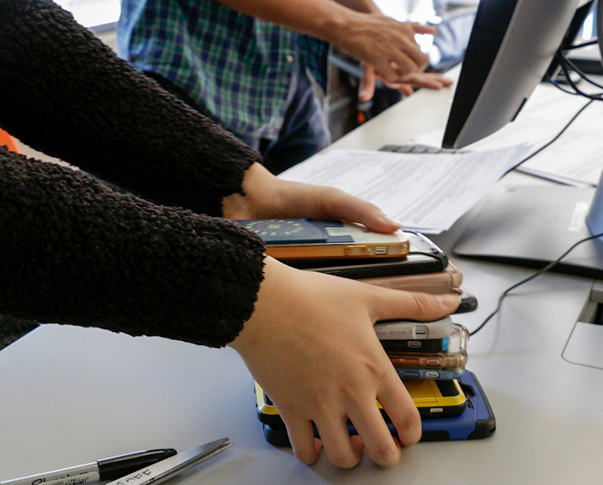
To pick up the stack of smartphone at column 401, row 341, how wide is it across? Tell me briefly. It measures about 6.3 inches.
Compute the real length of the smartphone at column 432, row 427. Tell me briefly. It measures roughly 5.5 inches.
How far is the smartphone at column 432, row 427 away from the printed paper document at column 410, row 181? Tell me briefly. My estimate is 15.0 inches.
